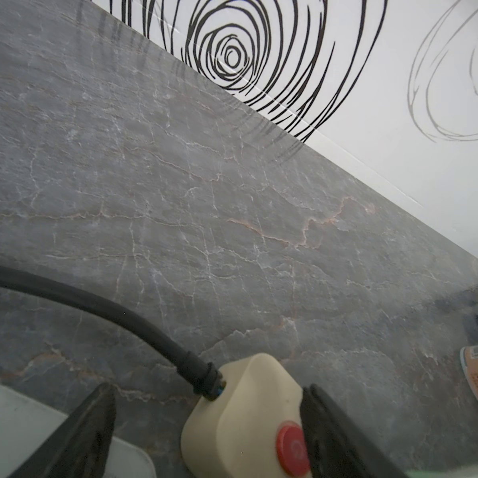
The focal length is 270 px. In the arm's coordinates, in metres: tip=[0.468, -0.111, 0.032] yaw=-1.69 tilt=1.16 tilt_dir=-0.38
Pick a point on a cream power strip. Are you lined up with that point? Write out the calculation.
Cream power strip: at (239, 417)
Where the gripper would land if it went straight down: (174, 402)
Offset right in the image ≈ 0.013 m
Offset up in the image ≈ -0.007 m
Image right, in the arm's axes = (cos(yaw), sin(yaw)) = (cos(-1.69), sin(-1.69)) = (-0.119, -0.993)
Image up, in the arm's axes = (-sin(yaw), cos(yaw)) = (0.993, -0.119)
Move = offset right × image right + offset up × image up = 0.013 × (-0.119, -0.993) + (-0.007) × (0.993, -0.119) = (-0.008, -0.012) m
Goal = tip + move = (0.468, -0.111) + (-0.008, -0.012) = (0.460, -0.123) m
Length of the move = √((-0.008)² + (-0.012)²) = 0.014 m
Lined up (within 0.02 m)? 0.014 < 0.02, so yes
